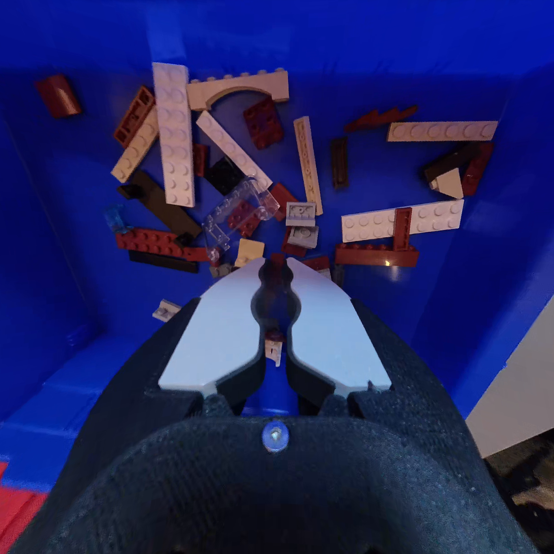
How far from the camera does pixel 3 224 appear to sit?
135 millimetres

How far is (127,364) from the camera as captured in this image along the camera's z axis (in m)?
0.068

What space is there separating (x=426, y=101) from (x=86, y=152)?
18.5 cm

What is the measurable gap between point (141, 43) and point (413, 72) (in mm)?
123

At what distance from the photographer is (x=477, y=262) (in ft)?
0.403

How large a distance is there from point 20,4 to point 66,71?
23 mm

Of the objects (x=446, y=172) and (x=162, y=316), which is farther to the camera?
(x=162, y=316)

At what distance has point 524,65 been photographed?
0.097m

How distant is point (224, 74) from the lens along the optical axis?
111 mm

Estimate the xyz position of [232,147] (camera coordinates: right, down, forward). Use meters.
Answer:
(-0.023, -0.069, 0.124)

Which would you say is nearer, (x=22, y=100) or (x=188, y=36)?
(x=188, y=36)

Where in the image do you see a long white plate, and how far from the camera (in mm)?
[175,135], 121 mm

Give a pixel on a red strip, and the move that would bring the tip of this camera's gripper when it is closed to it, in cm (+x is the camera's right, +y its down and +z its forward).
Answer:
[401, 223], offset (7.2, -2.2, -1.1)

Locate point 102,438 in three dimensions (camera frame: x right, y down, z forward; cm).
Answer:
(-3.9, 3.6, 5.2)

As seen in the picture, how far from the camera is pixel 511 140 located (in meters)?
0.105

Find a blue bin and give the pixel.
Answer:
(419, 45)

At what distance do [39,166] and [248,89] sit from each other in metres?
0.137

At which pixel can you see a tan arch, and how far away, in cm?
[239,86], 11.0 cm

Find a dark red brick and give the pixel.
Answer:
(277,260)

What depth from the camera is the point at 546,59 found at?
0.091 metres

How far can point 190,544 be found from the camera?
37mm

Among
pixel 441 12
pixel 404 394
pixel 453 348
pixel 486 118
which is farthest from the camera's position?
pixel 453 348
